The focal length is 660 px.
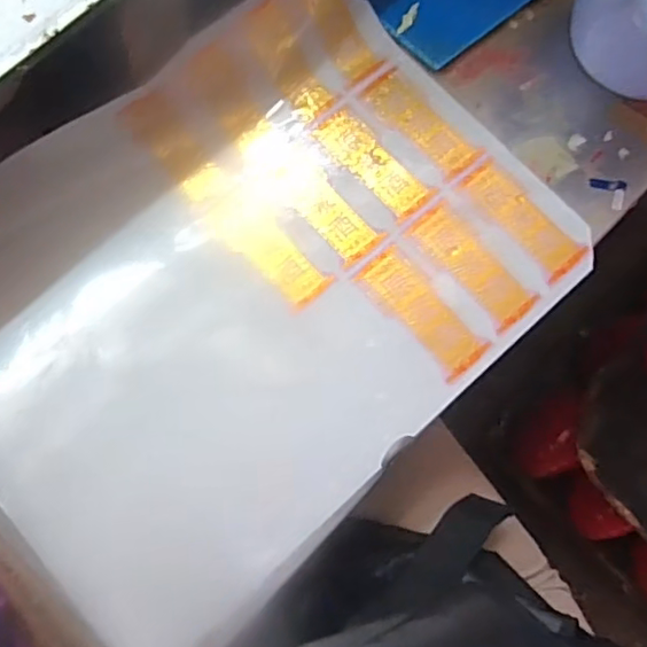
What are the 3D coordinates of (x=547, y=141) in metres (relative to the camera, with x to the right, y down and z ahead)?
(0.157, -0.129, 0.464)

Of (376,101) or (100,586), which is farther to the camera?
(376,101)

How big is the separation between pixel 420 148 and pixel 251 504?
265 mm

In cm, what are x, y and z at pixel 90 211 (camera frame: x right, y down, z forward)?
(-15.8, -7.6, 43.7)

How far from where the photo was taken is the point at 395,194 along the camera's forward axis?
1.485ft

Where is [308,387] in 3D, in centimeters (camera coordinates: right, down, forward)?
(-1.0, 4.0, 42.2)

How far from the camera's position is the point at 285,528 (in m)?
0.399

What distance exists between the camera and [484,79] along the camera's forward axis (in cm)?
47.7

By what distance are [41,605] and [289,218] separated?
27.5 centimetres

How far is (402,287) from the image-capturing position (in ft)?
1.427

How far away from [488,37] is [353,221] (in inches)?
7.04

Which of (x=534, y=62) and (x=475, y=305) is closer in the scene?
(x=475, y=305)

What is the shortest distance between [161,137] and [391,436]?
0.254 m

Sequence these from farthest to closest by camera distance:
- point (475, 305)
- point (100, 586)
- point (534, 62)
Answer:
1. point (534, 62)
2. point (475, 305)
3. point (100, 586)

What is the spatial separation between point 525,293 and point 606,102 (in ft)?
0.529

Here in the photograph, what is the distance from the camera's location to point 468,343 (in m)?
0.430

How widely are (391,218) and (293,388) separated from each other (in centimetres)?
13.3

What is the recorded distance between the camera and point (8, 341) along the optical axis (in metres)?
0.422

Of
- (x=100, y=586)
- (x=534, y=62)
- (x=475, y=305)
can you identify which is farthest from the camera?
(x=534, y=62)

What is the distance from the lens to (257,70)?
438mm

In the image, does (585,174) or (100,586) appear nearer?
(100,586)

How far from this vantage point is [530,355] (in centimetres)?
103.6

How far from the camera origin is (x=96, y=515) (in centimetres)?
39.4
